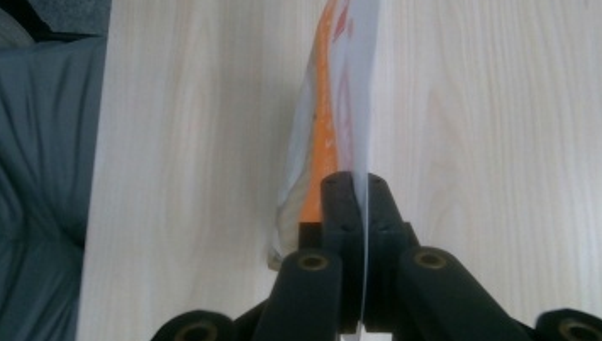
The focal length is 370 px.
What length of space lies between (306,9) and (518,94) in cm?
18.4

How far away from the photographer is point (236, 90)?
0.895 ft

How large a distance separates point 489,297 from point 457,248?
229mm

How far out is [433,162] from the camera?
27.8 centimetres

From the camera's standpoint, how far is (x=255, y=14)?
0.927 ft

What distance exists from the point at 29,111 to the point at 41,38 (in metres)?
0.13

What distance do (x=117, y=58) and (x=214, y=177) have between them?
0.11 meters

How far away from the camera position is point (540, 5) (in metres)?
0.31

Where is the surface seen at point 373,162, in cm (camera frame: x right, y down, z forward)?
(5.5, -0.6, 27.5)

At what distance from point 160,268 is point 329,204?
0.643 feet

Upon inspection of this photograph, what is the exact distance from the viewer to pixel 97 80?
32.1 cm

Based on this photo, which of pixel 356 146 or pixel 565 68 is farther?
pixel 565 68

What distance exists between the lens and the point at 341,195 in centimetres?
9.6

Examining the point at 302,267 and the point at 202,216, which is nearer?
the point at 302,267

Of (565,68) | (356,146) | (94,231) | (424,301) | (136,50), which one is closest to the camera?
(424,301)

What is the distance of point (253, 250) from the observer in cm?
25.7

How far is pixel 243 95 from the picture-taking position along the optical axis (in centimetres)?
27.3

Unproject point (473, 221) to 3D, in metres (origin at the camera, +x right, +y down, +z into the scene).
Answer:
(0.132, 0.039, 0.274)

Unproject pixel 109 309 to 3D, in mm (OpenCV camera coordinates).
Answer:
(-124, 91, 243)

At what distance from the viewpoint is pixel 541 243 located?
276 mm

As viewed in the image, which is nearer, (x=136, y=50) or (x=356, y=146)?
(x=356, y=146)

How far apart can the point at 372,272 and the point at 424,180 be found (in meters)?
0.21

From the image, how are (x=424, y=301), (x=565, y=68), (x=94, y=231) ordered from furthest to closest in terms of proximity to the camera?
(x=565, y=68) → (x=94, y=231) → (x=424, y=301)
